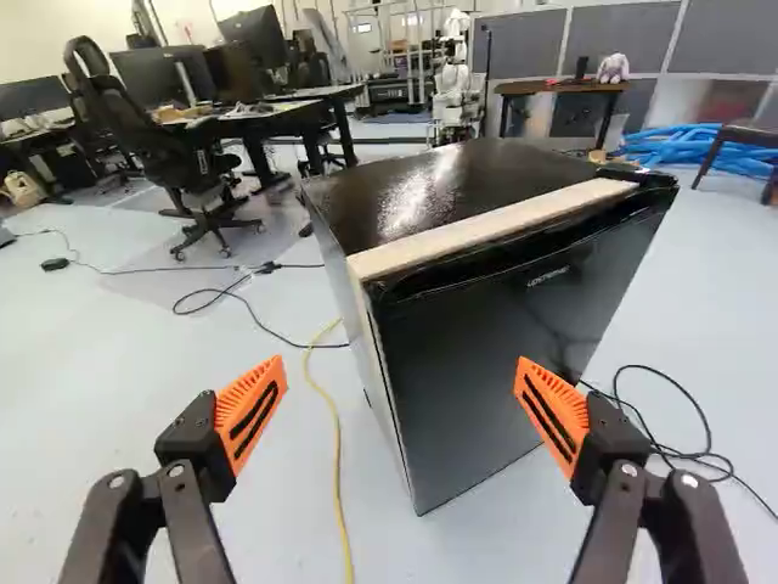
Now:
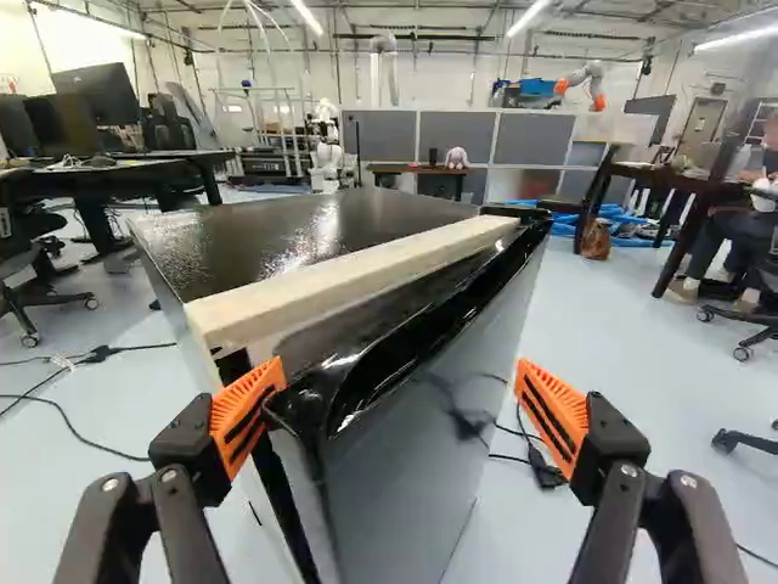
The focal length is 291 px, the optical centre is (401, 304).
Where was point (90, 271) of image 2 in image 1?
[257, 201]
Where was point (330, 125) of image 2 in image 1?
[458, 43]
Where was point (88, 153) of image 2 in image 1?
[251, 97]
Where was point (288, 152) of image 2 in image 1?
[413, 75]
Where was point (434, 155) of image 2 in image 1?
[583, 65]
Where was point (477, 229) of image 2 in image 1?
[581, 197]
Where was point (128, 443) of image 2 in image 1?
[293, 335]
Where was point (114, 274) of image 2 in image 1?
[274, 204]
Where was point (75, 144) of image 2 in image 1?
[241, 87]
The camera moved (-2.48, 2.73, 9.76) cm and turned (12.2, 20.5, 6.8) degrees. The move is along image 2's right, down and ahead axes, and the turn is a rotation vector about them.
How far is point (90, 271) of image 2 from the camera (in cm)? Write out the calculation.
In image 1: (257, 201)
Lens distortion: too large to triangulate
Depth ~ 224.8 cm
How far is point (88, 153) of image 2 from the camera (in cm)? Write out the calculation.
In image 1: (251, 97)
Lens distortion: too large to triangulate
Depth ~ 147.4 cm
